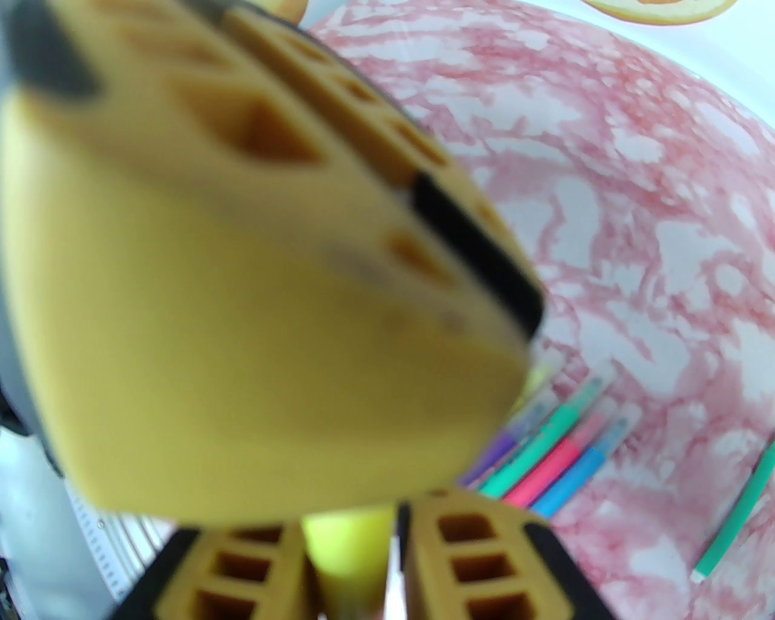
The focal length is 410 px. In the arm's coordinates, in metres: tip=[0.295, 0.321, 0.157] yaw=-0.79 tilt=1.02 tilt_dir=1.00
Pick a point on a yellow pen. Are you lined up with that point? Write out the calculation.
Yellow pen: at (347, 554)
Spot straight below the gripper: (452, 491)
Gap right in the image ≈ 0.007 m, after correcting for the viewing angle (in raw pixels, the point is left of the landing spot)
Gap up in the image ≈ -0.011 m
Image right, in the arm's axes = (cos(yaw), sin(yaw)) = (cos(-0.79), sin(-0.79)) = (0.704, -0.710)
Image up, in the arm's axes = (-sin(yaw), cos(yaw)) = (0.710, 0.704)
Move = gap right × image right + gap up × image up = 0.007 × (0.704, -0.710) + (-0.011) × (0.710, 0.704) = (-0.003, -0.013) m
New position = tip + move = (0.295, 0.321) + (-0.003, -0.013) = (0.292, 0.308) m
Distance to move = √((-0.003)² + (-0.013)²) = 0.013 m
Lined up (within 0.02 m)? 0.013 < 0.02, so yes
